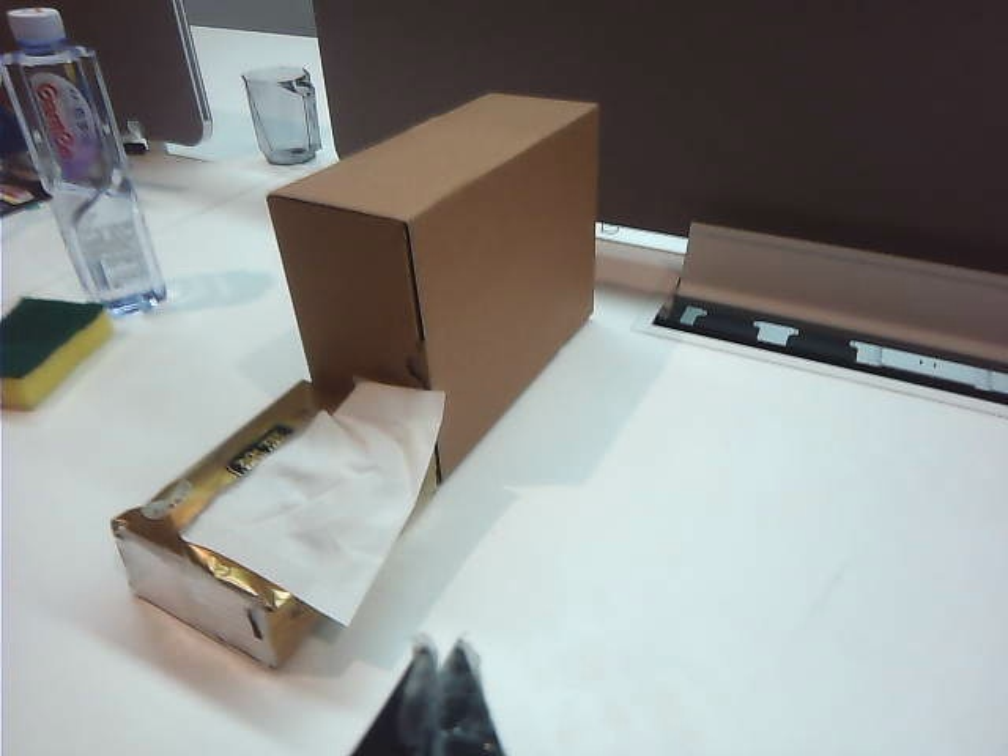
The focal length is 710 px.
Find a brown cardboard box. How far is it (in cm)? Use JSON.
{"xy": [438, 251], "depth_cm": 37.0}
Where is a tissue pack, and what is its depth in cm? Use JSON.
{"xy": [200, 586], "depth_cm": 32.8}
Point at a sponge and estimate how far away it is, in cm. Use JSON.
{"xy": [48, 334], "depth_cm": 53.3}
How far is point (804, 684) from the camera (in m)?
0.332
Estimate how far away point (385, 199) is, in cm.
36.2
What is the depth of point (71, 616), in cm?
36.2
